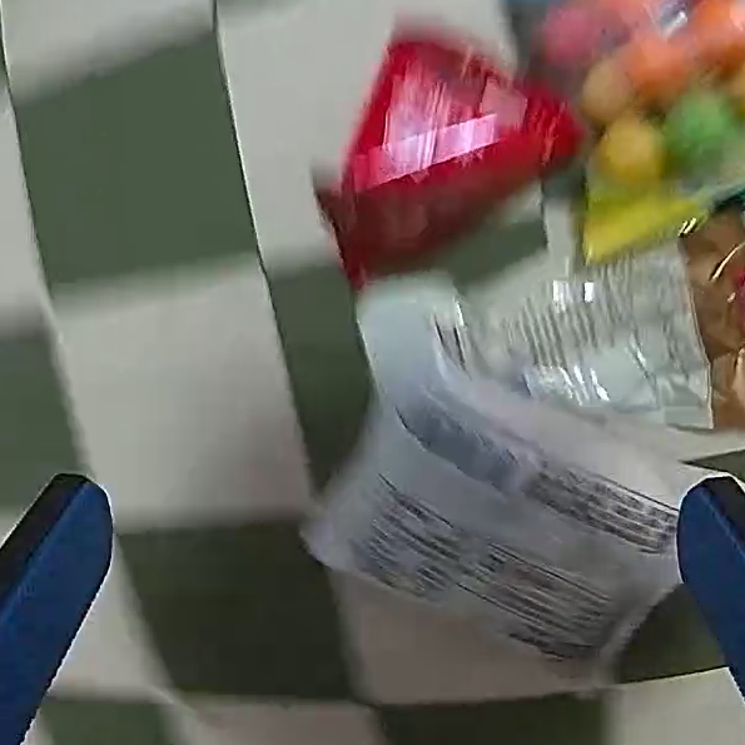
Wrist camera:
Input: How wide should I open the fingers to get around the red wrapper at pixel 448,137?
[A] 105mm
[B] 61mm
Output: [B] 61mm
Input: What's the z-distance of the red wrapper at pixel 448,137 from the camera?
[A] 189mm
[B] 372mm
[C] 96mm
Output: [A] 189mm
